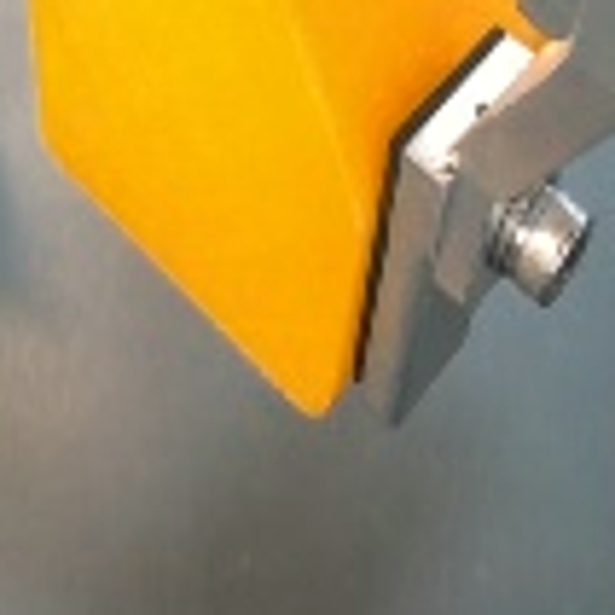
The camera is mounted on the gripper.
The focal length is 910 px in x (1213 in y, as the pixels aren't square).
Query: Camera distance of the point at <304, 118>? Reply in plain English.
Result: The estimated depth of the point at <304, 118> from the camera is 0.118 m.
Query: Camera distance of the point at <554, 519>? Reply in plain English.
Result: The estimated depth of the point at <554, 519> from the camera is 0.239 m.
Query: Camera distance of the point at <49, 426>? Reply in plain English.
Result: The estimated depth of the point at <49, 426> from the camera is 0.233 m.
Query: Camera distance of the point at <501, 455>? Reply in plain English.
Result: The estimated depth of the point at <501, 455> from the camera is 0.246 m.
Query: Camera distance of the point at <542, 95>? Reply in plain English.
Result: The estimated depth of the point at <542, 95> from the camera is 0.104 m.
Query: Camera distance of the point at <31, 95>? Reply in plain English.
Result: The estimated depth of the point at <31, 95> from the camera is 0.286 m.
